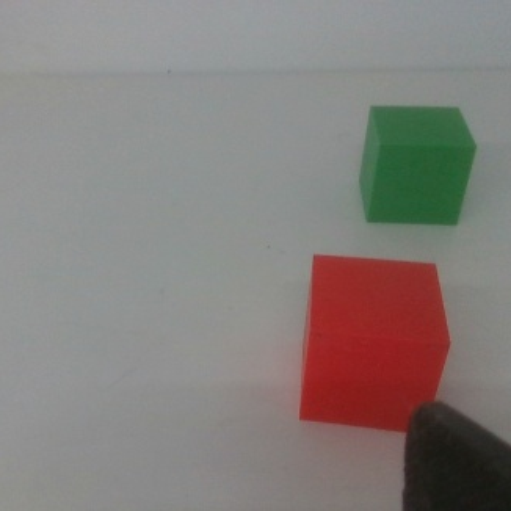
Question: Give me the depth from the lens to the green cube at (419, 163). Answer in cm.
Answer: 39.3 centimetres.

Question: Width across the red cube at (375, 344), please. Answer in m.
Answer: 0.052 metres.

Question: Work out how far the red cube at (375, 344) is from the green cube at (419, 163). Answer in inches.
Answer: 6.5 inches.

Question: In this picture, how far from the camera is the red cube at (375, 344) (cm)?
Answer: 26.8 centimetres.

